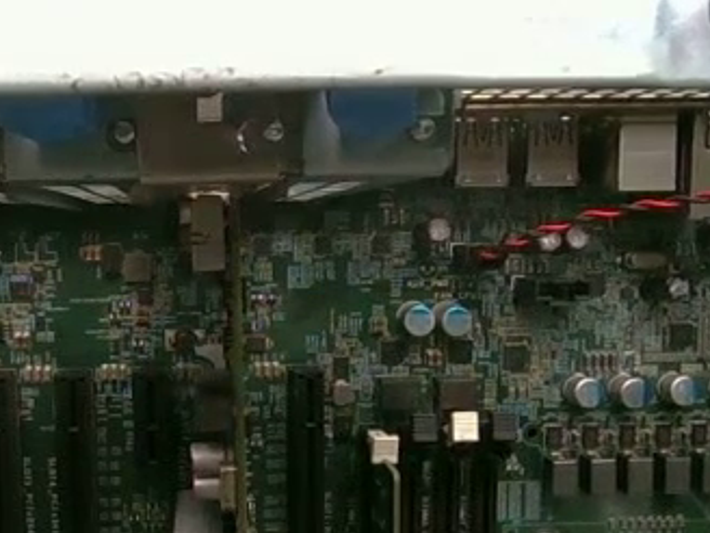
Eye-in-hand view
camera distance the point at x=434, y=423 minus the point at x=494, y=63 = 137 mm
how much farther the point at x=559, y=310 is than the point at x=431, y=128 = 120 mm
deeper object, the point at x=689, y=250 vs the point at x=100, y=152 = the point at x=689, y=250
the point at x=611, y=131 z-depth = 218 mm
est. distance the point at x=689, y=250 to the point at x=434, y=423 = 88 mm
real distance the point at x=100, y=152 to the point at x=611, y=131 = 142 mm
